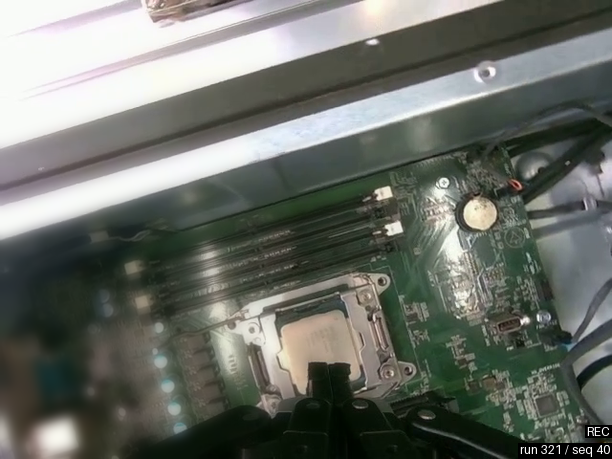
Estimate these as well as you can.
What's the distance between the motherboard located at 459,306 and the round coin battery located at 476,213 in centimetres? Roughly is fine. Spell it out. Six centimetres
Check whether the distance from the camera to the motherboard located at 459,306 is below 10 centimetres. Nope
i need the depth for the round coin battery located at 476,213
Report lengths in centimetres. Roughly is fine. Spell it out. Twenty-two centimetres
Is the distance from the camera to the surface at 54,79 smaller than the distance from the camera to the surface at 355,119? Nope
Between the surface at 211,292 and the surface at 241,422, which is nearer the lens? The surface at 241,422
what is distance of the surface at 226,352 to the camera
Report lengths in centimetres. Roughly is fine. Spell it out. Twenty-three centimetres
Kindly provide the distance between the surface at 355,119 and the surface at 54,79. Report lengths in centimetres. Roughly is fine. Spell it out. Twenty-six centimetres
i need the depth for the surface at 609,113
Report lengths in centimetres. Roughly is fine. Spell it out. Twenty-three centimetres
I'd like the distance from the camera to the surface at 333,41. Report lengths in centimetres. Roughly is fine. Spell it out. Twenty-six centimetres
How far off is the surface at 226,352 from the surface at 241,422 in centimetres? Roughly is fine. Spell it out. Thirteen centimetres
